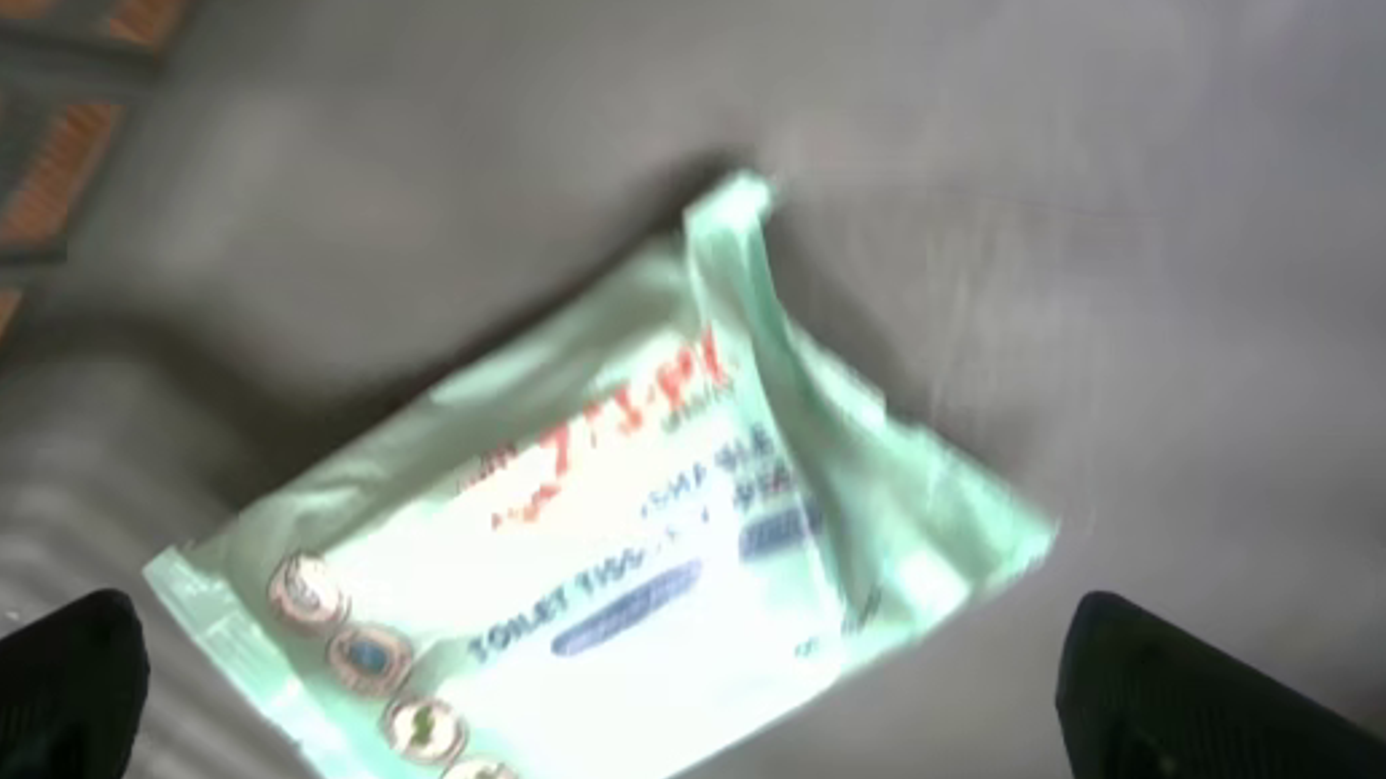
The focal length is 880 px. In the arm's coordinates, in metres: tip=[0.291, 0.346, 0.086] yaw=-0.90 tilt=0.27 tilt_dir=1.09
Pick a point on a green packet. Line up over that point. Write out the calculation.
Green packet: pixel (645, 530)
Going straight down, the gripper lands at: (612, 485)
Offset right in the image ≈ 0.005 m
Offset up in the image ≈ -0.008 m
Image right, in the arm's axes = (cos(yaw), sin(yaw)) = (cos(-0.90), sin(-0.90)) = (0.622, -0.783)
Image up, in the arm's axes = (-sin(yaw), cos(yaw)) = (0.783, 0.622)
Move = offset right * image right + offset up * image up = 0.005 * (0.622, -0.783) + (-0.008) * (0.783, 0.622) = (-0.003, -0.009) m
New position = tip + move = (0.291, 0.346) + (-0.003, -0.009) = (0.288, 0.337) m
Distance to move = sqrt((-0.003)^2 + (-0.009)^2) = 0.009 m
Lined up before moving (within 0.02 m)? 0.009 < 0.02, so yes
